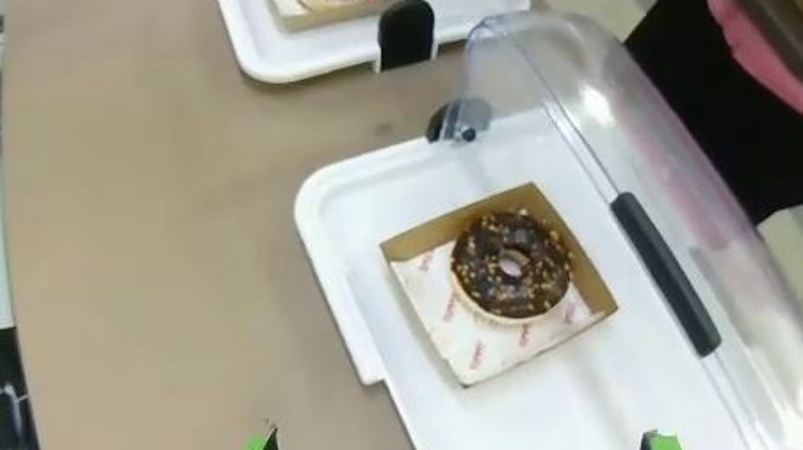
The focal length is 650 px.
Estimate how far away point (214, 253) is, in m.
0.49
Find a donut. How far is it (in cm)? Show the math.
Position in the image: (508, 257)
Edges: (451, 266), (570, 266)
Apparent span = 570 − 451 = 119 px
Physical span ≈ 9.2 cm
Distance = focal length × physical span / apparent span = 650 × 9.2 / 119 = 50.3 cm
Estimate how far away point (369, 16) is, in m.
0.60
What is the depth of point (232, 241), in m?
0.50
